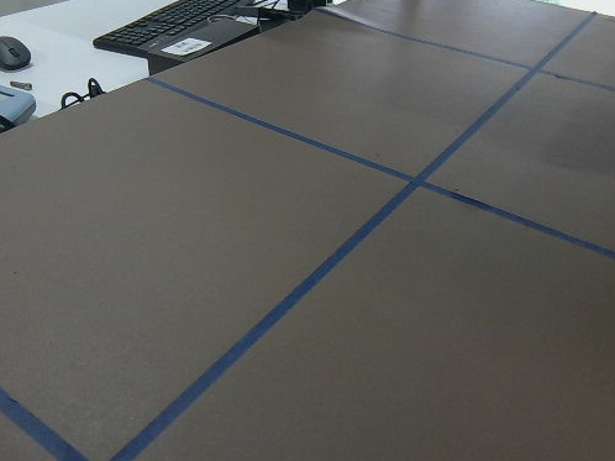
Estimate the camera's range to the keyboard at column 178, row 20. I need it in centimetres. It's roughly 114.9 centimetres from the lens.
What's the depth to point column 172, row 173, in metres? 0.572 metres or so.
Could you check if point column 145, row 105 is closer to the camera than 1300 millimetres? yes
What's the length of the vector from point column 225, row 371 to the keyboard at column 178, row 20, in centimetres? approx 95.1 centimetres
